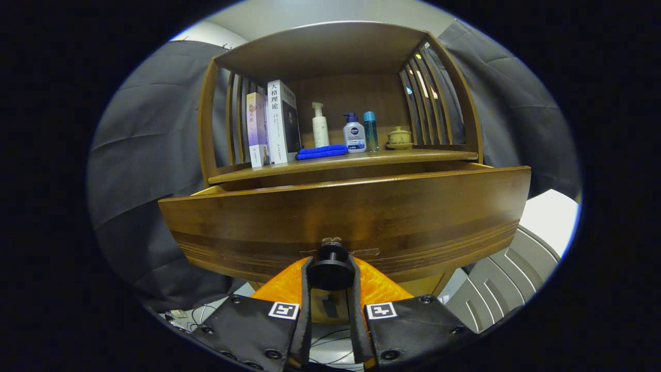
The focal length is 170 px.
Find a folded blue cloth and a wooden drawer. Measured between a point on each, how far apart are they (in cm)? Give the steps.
Folded blue cloth: at (323, 151), depth ≈ 43.4 cm
Wooden drawer: at (351, 217), depth ≈ 13.6 cm
Difference across the image ≈ 15.4 cm
Depth difference = 43.4 − 13.6 = 29.8 cm
Distance = √(difference across the image² + depth difference²) = √(15.4² + 29.8²) = 33.5 cm
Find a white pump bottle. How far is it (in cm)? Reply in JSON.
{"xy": [320, 126], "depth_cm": 46.6}
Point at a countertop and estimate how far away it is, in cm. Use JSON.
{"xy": [392, 156], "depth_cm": 24.5}
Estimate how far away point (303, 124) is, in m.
0.562
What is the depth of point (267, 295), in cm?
7.9
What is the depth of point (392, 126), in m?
0.543
